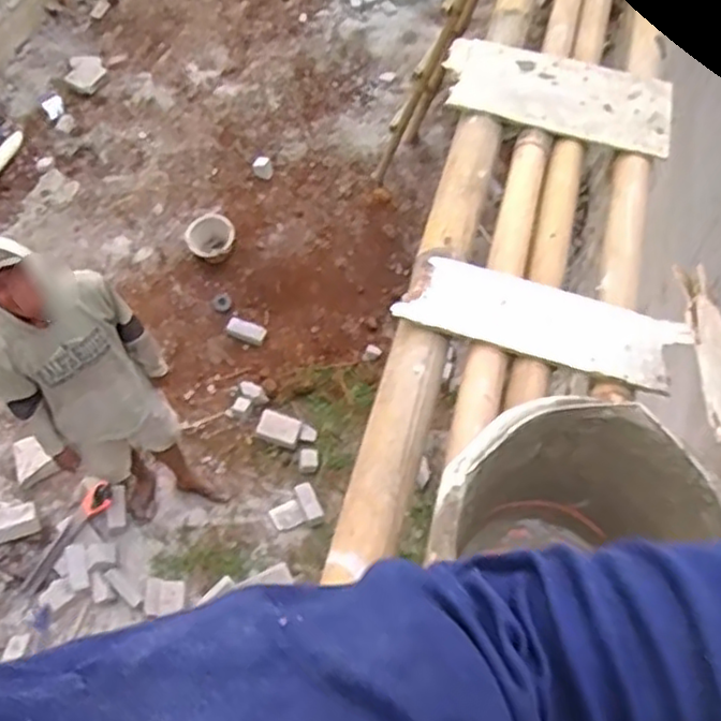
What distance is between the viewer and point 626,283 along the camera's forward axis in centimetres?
106.8

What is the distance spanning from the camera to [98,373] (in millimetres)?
2476

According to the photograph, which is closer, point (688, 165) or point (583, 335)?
point (583, 335)

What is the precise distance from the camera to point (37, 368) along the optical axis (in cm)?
238.1

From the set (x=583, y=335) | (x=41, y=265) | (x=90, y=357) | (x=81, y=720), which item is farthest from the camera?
(x=90, y=357)

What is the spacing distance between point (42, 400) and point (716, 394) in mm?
2313

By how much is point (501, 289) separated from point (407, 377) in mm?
194

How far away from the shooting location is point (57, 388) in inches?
97.15

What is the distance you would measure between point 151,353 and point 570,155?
193.8 centimetres

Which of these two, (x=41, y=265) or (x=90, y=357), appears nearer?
(x=41, y=265)

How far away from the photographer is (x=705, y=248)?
1.57 meters

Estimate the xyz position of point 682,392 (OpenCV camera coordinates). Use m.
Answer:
(0.417, 0.041, 0.951)

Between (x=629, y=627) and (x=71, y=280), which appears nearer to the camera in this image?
(x=629, y=627)

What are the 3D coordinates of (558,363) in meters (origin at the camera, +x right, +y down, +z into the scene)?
(0.256, 0.003, 0.950)

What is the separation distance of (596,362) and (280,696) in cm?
83.7

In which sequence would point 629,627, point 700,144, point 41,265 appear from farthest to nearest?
1. point 41,265
2. point 700,144
3. point 629,627

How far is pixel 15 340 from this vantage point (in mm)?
2248

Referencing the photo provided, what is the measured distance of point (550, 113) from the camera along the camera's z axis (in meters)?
1.22

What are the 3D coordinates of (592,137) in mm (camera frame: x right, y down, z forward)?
(381, -365, 1206)

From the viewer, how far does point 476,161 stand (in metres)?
1.15

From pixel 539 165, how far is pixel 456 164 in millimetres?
132

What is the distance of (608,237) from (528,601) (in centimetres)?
96.0

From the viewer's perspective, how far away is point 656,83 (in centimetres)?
126.3
